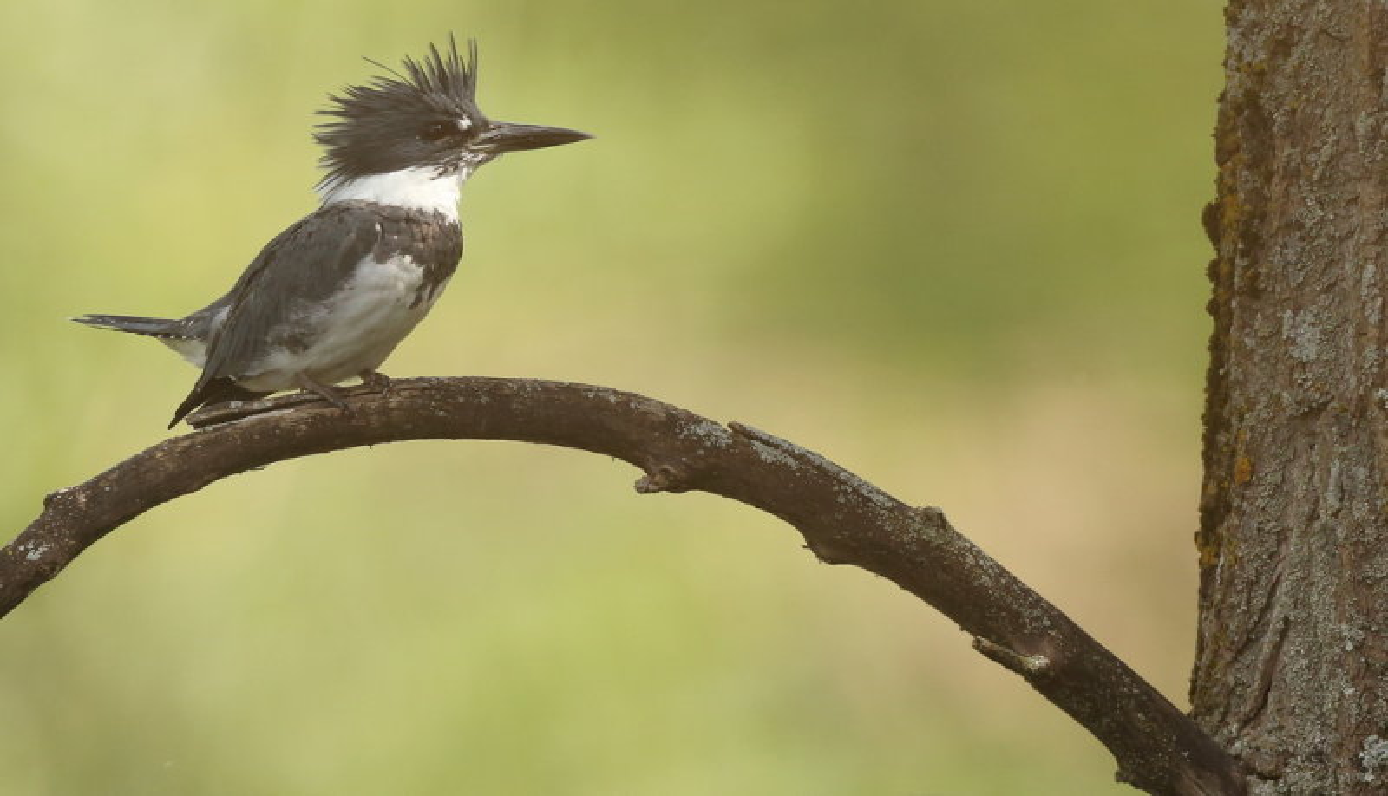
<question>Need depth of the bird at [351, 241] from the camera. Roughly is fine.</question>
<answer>107 cm.</answer>
